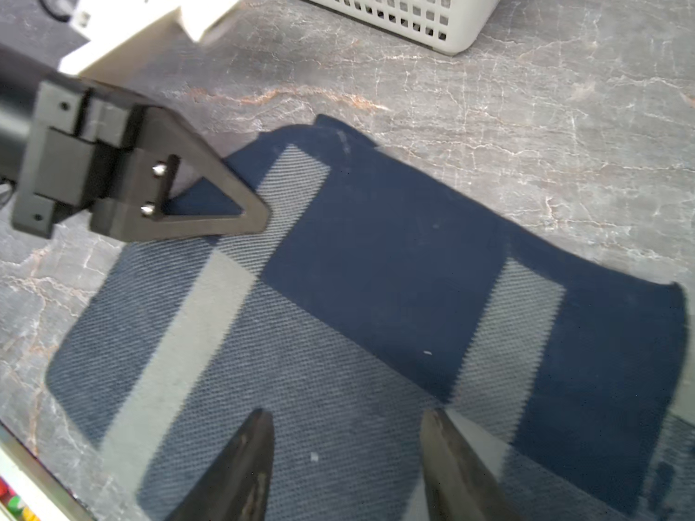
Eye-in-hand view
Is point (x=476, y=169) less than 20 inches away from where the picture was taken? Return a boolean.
True
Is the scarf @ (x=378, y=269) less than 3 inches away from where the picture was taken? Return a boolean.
False
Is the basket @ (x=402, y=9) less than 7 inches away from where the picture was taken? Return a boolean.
False
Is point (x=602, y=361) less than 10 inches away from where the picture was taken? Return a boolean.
True
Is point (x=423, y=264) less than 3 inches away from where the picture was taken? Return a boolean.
False
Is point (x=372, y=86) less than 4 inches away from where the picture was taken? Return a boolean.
False
